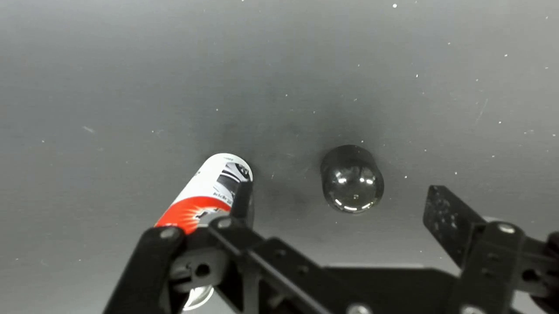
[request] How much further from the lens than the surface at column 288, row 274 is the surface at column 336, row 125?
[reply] Approximately 211 millimeters
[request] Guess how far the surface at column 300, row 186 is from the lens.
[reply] Approximately 320 millimeters
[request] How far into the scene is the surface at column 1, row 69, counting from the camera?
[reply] Approximately 297 millimeters
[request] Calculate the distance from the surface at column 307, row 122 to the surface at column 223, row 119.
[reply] Approximately 78 millimeters
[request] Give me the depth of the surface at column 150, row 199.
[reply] Approximately 339 millimeters
